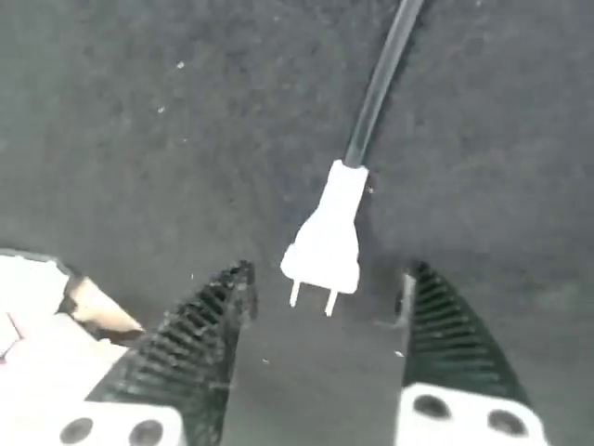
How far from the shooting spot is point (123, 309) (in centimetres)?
19.2

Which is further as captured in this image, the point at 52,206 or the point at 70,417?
the point at 52,206

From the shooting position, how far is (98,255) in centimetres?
17.4

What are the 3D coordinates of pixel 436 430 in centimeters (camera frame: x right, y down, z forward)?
(2.2, 3.6, 7.2)

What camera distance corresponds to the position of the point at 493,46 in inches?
3.78

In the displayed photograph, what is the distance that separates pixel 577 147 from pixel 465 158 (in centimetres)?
2.6

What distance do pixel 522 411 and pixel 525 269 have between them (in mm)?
65

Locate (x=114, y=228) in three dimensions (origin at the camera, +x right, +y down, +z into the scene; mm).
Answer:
(-74, 2, 162)

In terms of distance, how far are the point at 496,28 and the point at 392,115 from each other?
1.18 inches

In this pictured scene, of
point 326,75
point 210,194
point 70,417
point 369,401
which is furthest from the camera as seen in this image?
point 369,401

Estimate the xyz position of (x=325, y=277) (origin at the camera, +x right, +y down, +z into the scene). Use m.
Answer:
(0.006, 0.016, 0.128)

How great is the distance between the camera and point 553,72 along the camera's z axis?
9.6 cm

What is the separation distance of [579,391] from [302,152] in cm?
13.5

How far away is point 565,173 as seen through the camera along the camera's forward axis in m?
0.109

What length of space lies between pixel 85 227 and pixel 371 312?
116 millimetres

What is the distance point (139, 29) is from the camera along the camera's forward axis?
0.372ft

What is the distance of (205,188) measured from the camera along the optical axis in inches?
5.51

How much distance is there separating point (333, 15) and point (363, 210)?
56 mm

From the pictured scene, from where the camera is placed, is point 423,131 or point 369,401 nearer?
point 423,131

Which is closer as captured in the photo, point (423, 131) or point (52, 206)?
point (423, 131)

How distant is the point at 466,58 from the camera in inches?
3.88

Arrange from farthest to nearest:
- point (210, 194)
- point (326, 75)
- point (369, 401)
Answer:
point (369, 401) > point (210, 194) > point (326, 75)

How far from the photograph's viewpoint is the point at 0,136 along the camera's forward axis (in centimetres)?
14.9
